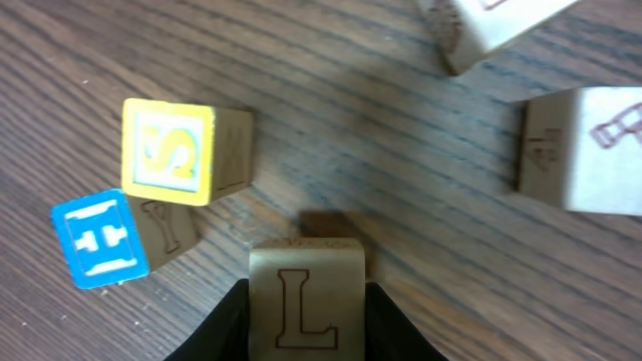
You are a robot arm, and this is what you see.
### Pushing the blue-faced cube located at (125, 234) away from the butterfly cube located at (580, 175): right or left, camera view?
left

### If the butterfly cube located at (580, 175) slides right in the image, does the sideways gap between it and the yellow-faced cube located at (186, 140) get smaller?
no

